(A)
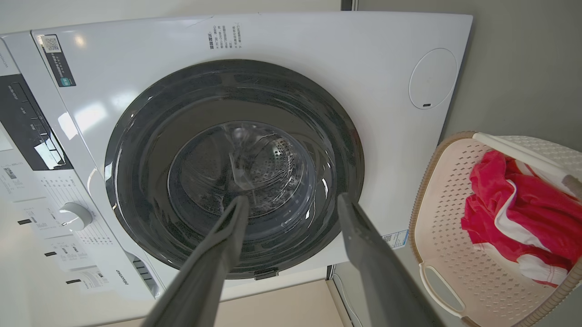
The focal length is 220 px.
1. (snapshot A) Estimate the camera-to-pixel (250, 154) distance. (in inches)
18.0 inches
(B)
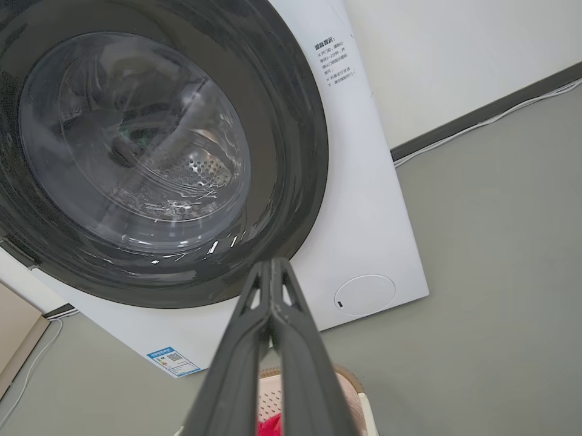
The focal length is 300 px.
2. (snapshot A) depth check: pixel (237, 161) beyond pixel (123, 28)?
yes
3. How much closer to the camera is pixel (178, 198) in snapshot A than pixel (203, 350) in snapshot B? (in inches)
5.6 inches
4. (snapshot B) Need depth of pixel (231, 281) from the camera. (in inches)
17.3 inches
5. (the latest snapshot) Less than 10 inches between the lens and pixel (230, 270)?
no
